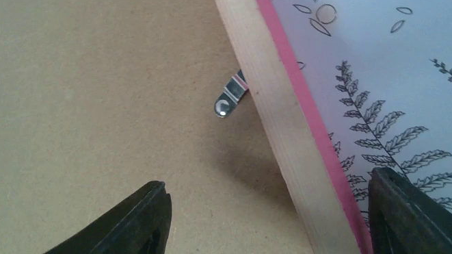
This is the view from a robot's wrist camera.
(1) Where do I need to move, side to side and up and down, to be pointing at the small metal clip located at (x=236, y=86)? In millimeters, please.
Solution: left: 8 millimetres, then up: 29 millimetres
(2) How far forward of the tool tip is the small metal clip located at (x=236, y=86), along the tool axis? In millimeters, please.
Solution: around 23 millimetres
